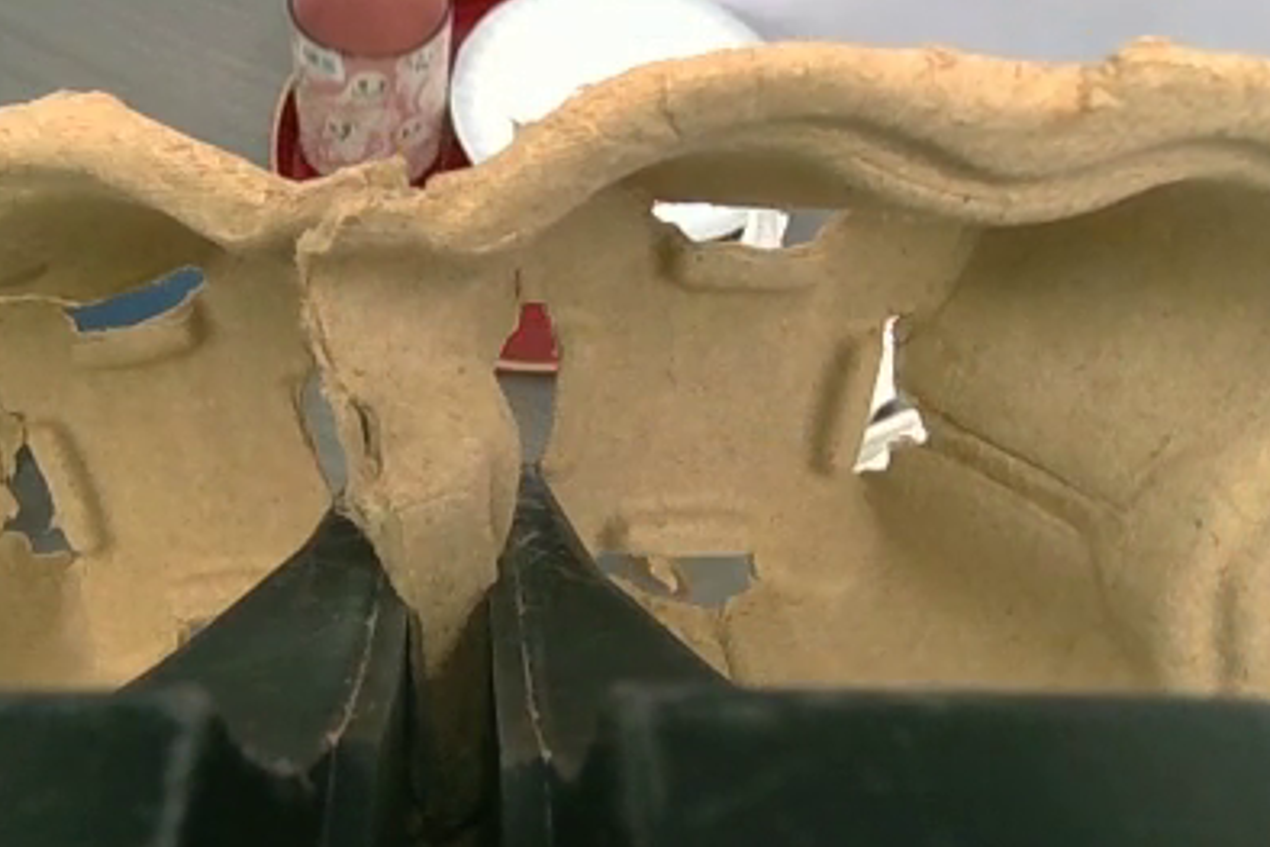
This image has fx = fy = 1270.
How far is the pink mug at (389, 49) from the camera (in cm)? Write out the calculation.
True span ~ 7.9 cm
Edges: (294, 49), (446, 49)
Span in pixels = 446 - 294 = 152 px
Depth = focal length * true span / span in pixels = 1270 * 7.9 / 152 = 66.0 cm
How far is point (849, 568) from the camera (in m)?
0.153
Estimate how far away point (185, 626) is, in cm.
16.2
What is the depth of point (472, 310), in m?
0.098
